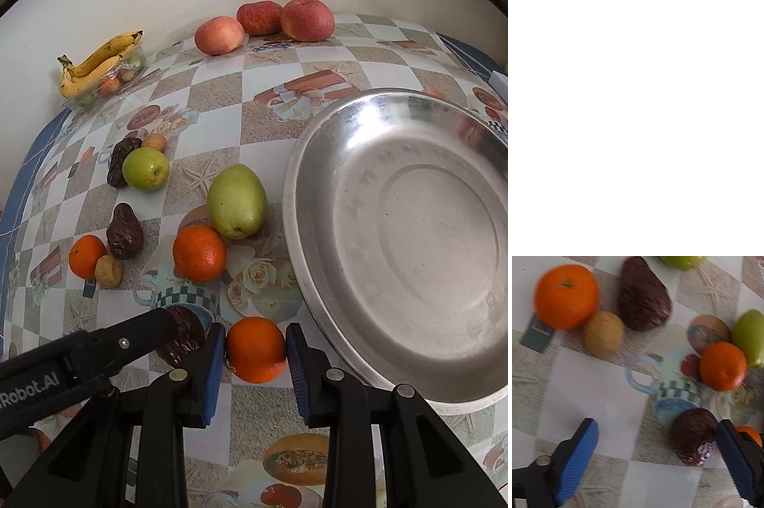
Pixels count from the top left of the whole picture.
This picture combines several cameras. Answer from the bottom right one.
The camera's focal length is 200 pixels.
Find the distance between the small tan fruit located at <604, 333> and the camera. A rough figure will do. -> Maybe 11 centimetres.
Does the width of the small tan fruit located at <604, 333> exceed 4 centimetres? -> No
